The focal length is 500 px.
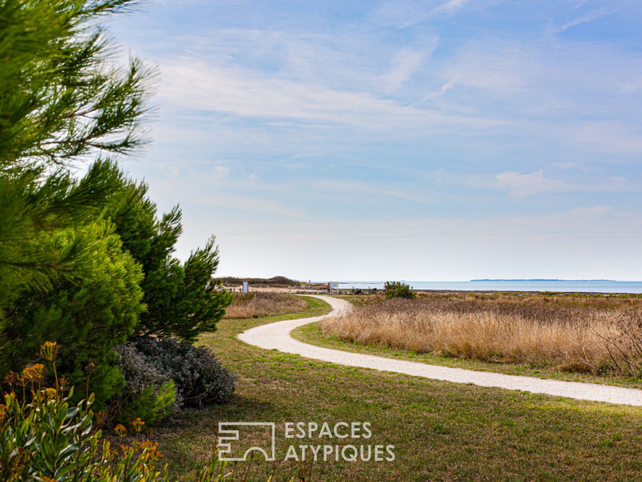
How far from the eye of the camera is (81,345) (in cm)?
554

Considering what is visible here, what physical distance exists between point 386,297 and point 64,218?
94.1ft

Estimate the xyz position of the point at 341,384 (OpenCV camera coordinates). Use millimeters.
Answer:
(413, 2896, 10117)

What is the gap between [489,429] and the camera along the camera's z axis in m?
7.22

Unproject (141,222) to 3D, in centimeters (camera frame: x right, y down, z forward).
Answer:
(-303, -31, 836)

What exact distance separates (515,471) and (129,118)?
5449mm

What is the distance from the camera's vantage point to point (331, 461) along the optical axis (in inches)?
230

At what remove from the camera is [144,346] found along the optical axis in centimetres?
815

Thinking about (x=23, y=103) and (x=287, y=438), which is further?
(x=287, y=438)

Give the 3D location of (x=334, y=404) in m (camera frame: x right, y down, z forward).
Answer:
(0.22, 2.75, 8.41)

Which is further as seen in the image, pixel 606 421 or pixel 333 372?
pixel 333 372

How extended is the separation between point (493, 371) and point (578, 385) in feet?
6.48

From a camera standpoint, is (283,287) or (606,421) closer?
(606,421)

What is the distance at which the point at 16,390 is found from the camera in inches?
205

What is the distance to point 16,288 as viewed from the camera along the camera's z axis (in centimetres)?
293

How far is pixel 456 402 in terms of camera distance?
8820mm

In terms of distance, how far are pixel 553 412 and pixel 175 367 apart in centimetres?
614

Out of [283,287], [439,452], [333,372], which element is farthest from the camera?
[283,287]

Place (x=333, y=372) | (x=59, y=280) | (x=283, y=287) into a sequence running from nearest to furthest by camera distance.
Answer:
(x=59, y=280), (x=333, y=372), (x=283, y=287)

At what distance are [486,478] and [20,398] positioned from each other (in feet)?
17.1

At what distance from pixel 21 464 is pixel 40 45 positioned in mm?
2107

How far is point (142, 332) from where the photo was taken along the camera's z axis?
8.56m

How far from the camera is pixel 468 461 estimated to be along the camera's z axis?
5918 millimetres
